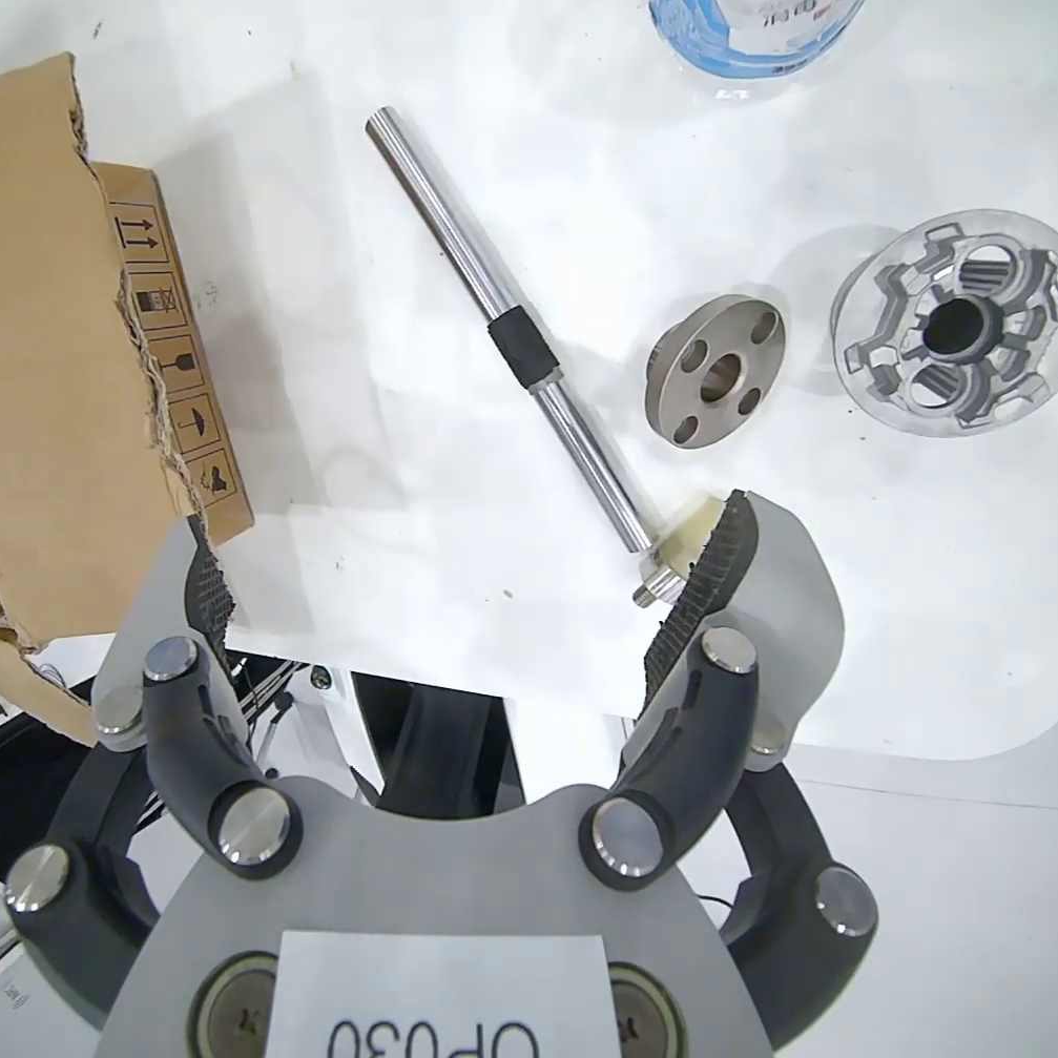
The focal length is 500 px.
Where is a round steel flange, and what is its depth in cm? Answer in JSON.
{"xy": [714, 372], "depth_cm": 17.7}
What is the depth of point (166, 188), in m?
0.30
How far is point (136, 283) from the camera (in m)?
0.29
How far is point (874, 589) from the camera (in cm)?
20.3
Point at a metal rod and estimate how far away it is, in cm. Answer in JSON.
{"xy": [509, 339], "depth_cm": 22.3}
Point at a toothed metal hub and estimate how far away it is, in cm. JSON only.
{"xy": [962, 325], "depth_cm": 11.4}
